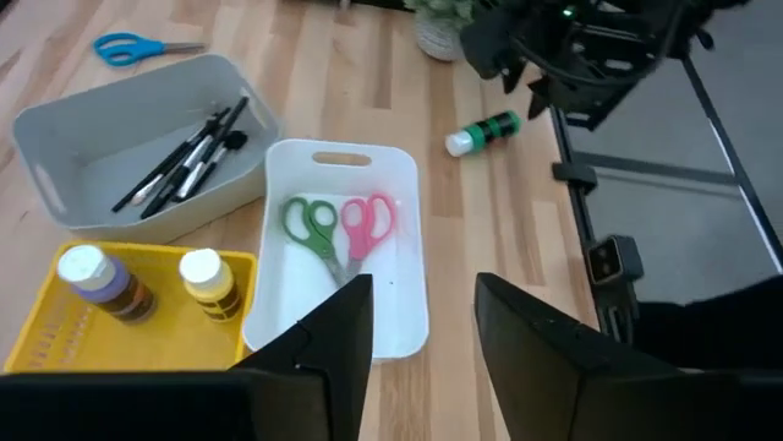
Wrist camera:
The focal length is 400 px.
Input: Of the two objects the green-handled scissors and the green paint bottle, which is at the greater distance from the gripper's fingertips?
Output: The green paint bottle
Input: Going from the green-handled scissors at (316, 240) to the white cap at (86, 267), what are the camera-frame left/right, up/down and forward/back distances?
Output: Left 128 millimetres, down 13 millimetres and back 140 millimetres
